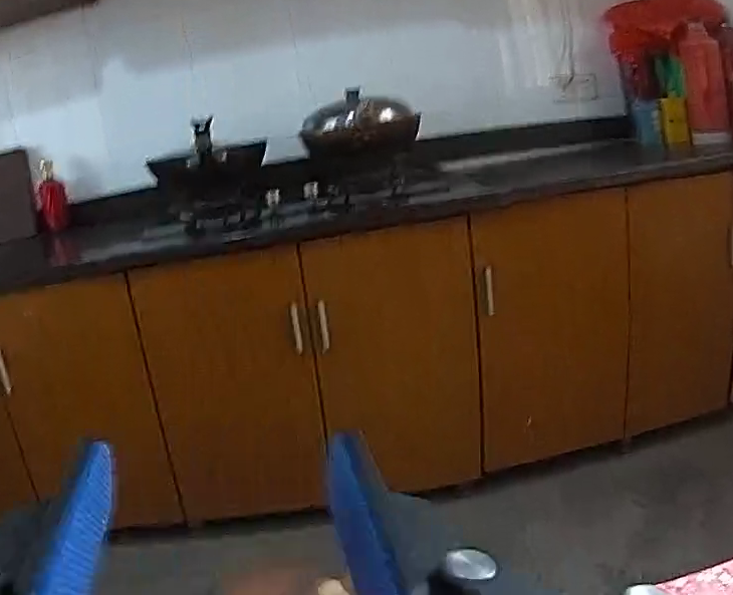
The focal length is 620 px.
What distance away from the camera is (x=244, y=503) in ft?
4.808

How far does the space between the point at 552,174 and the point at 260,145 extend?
726 mm

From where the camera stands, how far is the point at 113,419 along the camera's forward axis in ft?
4.420

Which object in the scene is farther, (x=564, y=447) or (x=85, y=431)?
(x=564, y=447)

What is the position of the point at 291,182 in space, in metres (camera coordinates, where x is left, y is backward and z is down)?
(0.187, -1.561, -0.295)

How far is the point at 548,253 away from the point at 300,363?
622 mm

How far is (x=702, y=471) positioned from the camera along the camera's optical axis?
1.464 meters

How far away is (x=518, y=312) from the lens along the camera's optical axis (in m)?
1.422

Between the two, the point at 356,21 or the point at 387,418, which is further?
the point at 356,21

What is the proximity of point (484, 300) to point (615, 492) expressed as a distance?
0.627 metres

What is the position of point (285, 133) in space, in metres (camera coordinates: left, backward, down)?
(0.229, -1.785, -0.485)

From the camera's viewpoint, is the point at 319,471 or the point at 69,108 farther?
the point at 69,108

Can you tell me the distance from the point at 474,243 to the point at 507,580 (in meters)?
1.314

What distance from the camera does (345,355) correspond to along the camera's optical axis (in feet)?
4.556

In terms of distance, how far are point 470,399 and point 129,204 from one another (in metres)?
1.127

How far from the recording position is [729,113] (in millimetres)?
1558

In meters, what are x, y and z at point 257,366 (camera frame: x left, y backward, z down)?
(0.241, -1.366, 0.155)

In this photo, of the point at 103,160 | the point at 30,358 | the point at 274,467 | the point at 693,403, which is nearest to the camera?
the point at 30,358

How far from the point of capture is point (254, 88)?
1.742 metres

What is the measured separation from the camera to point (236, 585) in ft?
4.275

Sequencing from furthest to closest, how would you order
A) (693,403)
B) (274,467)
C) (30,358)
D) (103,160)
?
(103,160), (693,403), (274,467), (30,358)

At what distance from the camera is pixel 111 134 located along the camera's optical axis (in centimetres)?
170.9

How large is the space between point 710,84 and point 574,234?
72.3 centimetres
